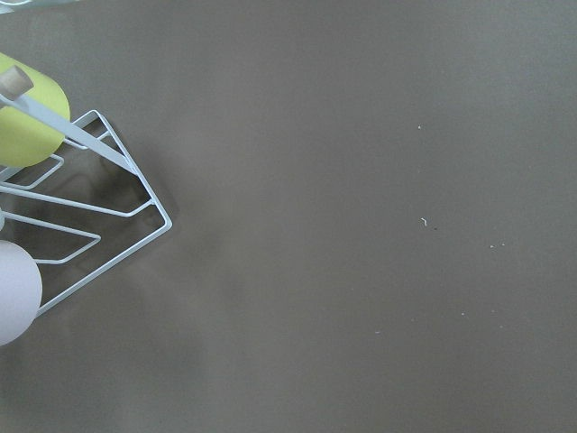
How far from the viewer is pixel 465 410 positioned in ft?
1.15

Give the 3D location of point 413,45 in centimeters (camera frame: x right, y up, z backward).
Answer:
(11.7, 16.4, -39.6)

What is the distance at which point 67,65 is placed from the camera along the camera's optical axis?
41.1cm

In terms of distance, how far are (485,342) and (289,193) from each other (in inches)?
8.35

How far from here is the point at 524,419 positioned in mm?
348

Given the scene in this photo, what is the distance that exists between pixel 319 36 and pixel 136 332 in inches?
12.71

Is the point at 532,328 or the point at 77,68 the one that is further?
the point at 77,68

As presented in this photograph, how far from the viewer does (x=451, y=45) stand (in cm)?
39.4

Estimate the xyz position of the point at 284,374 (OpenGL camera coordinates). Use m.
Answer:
(-0.004, -0.135, -0.363)

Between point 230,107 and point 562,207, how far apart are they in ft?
1.02

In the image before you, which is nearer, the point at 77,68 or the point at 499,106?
the point at 499,106

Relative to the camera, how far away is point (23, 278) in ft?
0.94

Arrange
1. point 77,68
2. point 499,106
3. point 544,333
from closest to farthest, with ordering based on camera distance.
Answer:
point 544,333
point 499,106
point 77,68

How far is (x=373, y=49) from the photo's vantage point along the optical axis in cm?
39.7

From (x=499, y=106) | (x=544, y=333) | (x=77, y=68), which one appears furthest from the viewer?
(x=77, y=68)

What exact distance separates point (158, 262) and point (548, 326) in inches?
13.59

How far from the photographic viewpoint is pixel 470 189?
375 mm

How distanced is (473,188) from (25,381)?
0.44 meters

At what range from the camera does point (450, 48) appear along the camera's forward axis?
393 mm

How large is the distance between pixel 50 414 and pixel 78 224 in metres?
0.17

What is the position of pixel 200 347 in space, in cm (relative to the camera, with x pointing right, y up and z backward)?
(-7.8, -11.3, -36.9)

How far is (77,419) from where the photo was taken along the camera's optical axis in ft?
1.20

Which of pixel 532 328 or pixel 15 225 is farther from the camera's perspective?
pixel 15 225
